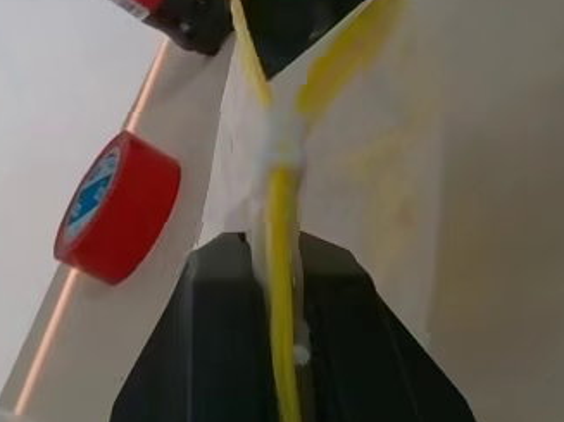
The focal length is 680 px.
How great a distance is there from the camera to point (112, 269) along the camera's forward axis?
46.7 centimetres

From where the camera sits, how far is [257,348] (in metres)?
0.066

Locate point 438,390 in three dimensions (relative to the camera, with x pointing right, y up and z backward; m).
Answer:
(0.015, -0.017, -0.067)

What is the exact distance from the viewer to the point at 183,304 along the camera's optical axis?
0.070 meters

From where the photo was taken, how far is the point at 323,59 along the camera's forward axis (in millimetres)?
81

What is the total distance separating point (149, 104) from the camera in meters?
0.658

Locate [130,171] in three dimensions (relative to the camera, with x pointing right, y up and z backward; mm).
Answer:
(-105, 27, -461)

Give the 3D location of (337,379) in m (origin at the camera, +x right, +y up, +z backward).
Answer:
(0.005, -0.016, -0.064)

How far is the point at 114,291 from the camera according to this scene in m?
0.479

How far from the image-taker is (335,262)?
7.6 cm

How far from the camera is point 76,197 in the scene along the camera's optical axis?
1.773ft

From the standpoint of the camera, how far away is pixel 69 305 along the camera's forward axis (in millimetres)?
557
